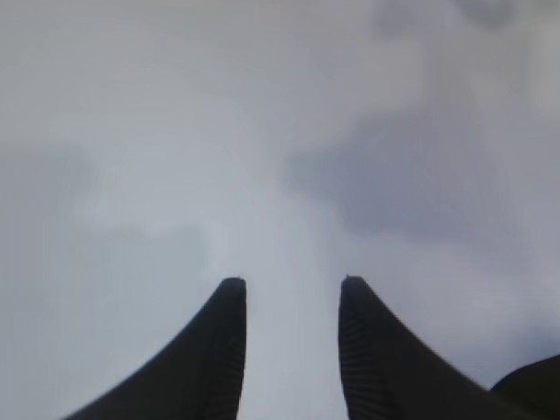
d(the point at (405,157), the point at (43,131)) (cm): 21.1
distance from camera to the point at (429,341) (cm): 23.9
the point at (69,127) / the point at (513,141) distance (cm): 25.2
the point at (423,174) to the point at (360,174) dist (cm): 3.4
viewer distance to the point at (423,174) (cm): 24.7
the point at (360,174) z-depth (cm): 25.0
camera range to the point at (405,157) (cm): 24.9
